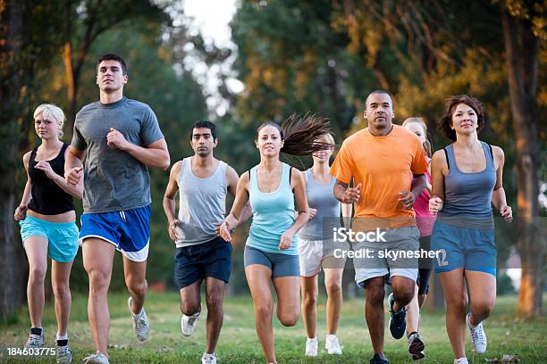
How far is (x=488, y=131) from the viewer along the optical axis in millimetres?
43156

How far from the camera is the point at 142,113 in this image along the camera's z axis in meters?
16.1

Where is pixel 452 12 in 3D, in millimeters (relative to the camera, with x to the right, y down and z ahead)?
(4162, -3955, 39750)

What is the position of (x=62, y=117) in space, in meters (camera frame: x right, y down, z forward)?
(-2.37, -0.73, 19.17)

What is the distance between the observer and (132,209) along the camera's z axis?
52.5ft

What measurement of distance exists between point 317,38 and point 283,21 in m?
1.23

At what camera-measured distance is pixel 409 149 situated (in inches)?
643

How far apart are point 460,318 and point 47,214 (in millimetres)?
5034

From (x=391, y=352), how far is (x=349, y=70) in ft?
131

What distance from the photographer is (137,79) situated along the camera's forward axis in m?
73.6

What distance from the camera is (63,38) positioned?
127 feet

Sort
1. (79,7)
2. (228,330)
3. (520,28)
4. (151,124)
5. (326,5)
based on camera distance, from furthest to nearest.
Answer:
(326,5) > (79,7) > (520,28) > (228,330) > (151,124)

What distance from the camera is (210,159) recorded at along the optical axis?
725 inches

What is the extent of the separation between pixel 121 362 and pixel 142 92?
190 ft

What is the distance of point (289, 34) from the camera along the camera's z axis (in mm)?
52437

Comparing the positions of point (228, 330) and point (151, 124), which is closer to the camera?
point (151, 124)

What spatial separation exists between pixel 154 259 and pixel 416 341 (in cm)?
5655

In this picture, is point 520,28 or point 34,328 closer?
point 34,328

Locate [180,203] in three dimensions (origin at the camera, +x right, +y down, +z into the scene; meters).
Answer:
(-0.98, 0.23, 18.14)

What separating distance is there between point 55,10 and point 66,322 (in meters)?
19.7

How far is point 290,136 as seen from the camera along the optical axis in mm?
19078

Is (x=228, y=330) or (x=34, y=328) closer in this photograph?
(x=34, y=328)

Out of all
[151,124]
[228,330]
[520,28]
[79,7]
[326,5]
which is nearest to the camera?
[151,124]
